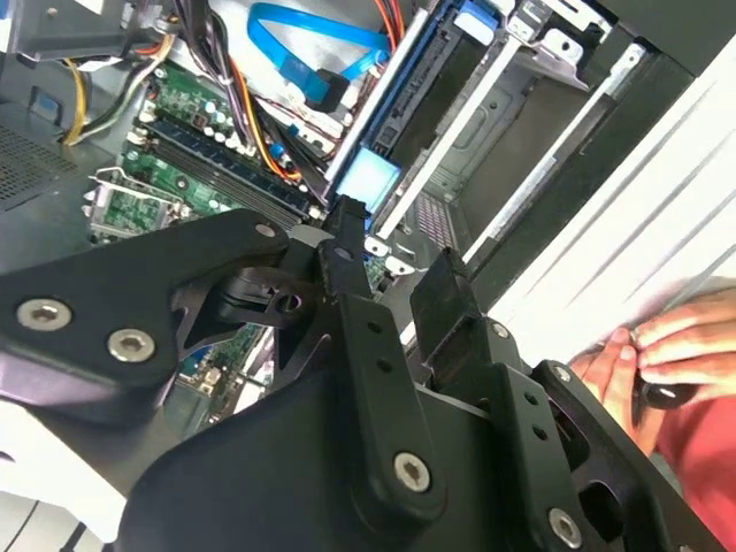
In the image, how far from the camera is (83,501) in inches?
2.48

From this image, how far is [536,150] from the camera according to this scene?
10.09 inches

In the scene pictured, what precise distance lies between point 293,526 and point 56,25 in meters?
0.27

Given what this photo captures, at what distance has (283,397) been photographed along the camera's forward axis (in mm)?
76

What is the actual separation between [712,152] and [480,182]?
190 mm

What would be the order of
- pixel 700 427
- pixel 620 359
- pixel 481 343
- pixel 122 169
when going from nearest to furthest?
pixel 481 343 → pixel 122 169 → pixel 620 359 → pixel 700 427

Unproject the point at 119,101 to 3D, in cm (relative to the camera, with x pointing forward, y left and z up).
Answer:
(34.5, 18.9, 13.1)

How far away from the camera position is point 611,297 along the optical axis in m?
0.42

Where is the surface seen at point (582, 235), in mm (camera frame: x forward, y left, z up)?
(393, -187, 33)

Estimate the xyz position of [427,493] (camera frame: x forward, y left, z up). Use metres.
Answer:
(0.063, -0.008, -0.031)

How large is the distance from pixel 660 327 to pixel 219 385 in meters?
0.41

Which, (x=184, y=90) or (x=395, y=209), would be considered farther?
(x=184, y=90)

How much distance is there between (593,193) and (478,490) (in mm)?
163

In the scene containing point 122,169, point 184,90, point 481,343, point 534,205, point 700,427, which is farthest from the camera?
point 700,427

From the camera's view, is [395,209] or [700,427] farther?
[700,427]

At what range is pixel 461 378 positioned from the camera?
0.12m

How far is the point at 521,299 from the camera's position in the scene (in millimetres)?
429

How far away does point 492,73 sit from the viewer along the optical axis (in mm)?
196

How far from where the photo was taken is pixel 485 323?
4.95 inches

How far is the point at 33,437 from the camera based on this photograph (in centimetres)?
6.3

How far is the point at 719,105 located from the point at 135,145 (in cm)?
44.8

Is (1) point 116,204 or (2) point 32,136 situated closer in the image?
(2) point 32,136
